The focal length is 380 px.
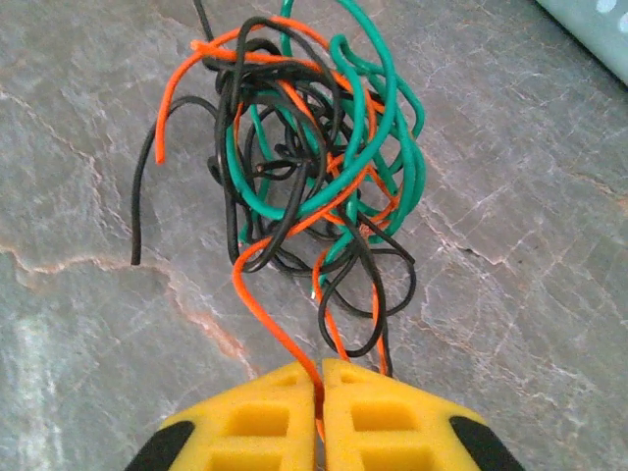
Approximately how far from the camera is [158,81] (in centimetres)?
16.5

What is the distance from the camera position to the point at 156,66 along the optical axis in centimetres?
16.9

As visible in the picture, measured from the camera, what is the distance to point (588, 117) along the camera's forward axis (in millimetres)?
184

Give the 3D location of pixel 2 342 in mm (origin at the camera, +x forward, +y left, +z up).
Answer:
(115, 96, -34)

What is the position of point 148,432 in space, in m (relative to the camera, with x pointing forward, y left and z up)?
(0.110, 0.049, -0.058)

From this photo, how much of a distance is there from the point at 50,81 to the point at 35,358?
4.47 inches

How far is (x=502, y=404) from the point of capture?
12.4 cm

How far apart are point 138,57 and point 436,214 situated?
146 mm

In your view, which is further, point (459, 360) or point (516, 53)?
point (516, 53)

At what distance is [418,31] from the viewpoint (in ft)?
0.646

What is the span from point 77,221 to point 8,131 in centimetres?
5.1

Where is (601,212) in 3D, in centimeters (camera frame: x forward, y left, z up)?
(16.1, -12.0, 0.8)

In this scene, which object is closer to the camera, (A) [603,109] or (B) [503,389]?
(B) [503,389]

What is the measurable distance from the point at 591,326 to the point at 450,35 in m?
0.152

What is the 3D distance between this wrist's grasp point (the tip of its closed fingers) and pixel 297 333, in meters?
0.034

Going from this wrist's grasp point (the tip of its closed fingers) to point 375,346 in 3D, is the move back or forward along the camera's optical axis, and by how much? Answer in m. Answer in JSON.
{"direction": "forward", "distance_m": 0.034}

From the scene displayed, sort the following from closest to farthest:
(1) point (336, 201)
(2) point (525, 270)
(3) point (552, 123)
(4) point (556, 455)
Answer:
1. (1) point (336, 201)
2. (4) point (556, 455)
3. (2) point (525, 270)
4. (3) point (552, 123)

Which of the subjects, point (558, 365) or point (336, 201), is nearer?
point (336, 201)

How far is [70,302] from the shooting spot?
0.123 meters

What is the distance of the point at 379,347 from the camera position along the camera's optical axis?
0.412ft

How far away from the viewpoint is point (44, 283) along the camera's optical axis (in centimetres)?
12.4

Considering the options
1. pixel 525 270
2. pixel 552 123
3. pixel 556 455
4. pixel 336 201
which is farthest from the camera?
pixel 552 123

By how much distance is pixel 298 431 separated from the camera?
61 mm

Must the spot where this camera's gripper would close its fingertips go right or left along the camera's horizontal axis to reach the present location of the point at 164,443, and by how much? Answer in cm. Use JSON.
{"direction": "left", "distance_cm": 2.4}

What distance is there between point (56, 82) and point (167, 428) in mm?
160

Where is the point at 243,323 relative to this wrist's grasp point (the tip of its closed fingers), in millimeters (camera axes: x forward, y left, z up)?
(33, 25, 5)
